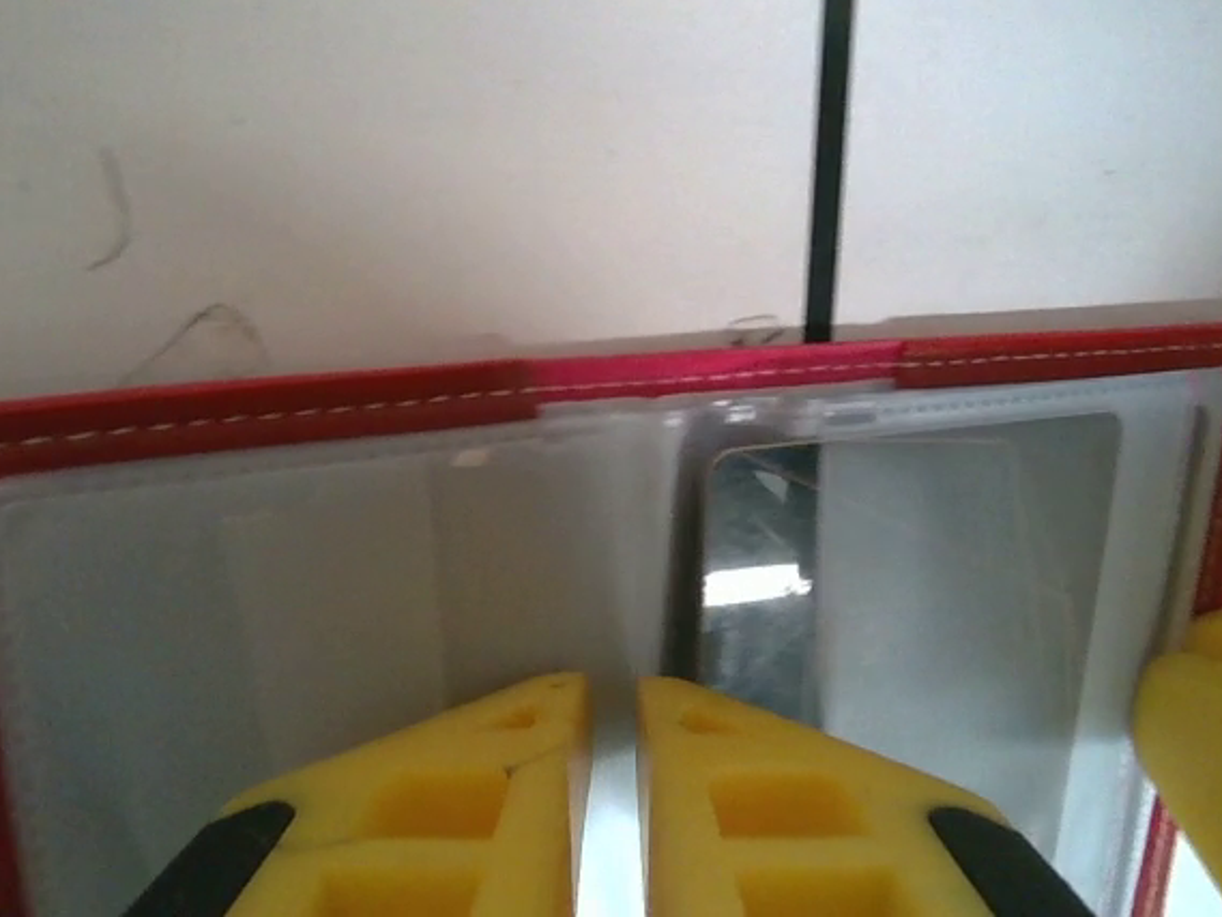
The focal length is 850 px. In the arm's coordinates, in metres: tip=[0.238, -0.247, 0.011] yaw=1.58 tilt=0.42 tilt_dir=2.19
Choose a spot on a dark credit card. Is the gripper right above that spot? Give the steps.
Dark credit card: at (752, 574)
Spot straight below the gripper: (598, 698)
Error right in the picture ~ 0.018 m
Error up in the picture ~ 0.013 m
Picture right, in the arm's axes = (cos(yaw), sin(yaw)) = (cos(1.58), sin(1.58)) = (-0.009, 1.000)
Picture up, in the arm's axes = (-sin(yaw), cos(yaw)) = (-1.000, -0.009)
Move = error right * picture right + error up * picture up = 0.018 * (-0.009, 1.000) + 0.013 * (-1.000, -0.009) = (-0.013, 0.018) m
New position = tip + move = (0.238, -0.247) + (-0.013, 0.018) = (0.225, -0.229) m
Length of the move = sqrt((-0.013)**2 + 0.018**2) = 0.022 m
Lined up (within 0.02 m)? 0.022 >= 0.02, so no
